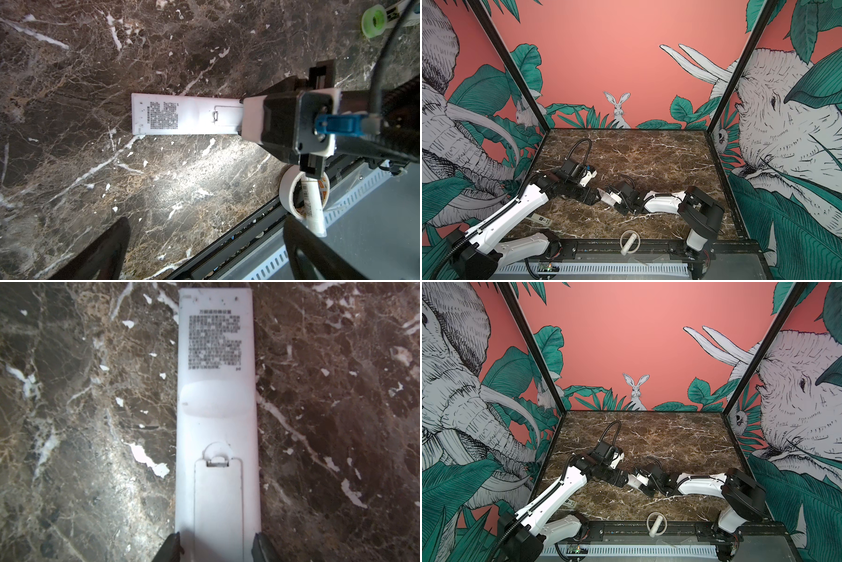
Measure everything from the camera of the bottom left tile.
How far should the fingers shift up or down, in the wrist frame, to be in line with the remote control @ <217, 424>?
4 cm up.
